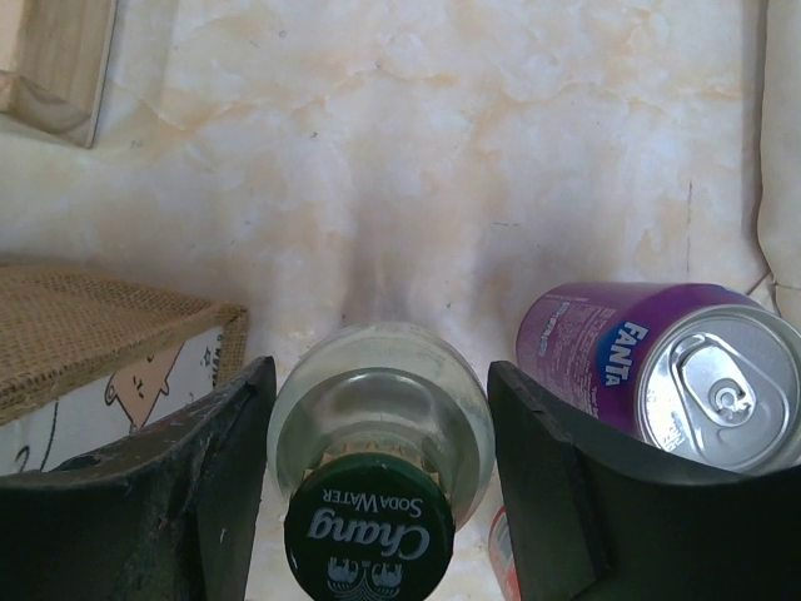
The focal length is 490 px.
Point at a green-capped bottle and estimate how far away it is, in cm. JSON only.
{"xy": [382, 437], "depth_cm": 10.5}
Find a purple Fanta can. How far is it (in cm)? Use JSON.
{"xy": [685, 366], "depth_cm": 13.5}
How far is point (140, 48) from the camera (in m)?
0.236
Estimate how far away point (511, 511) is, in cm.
12.2
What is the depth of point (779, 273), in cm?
23.7
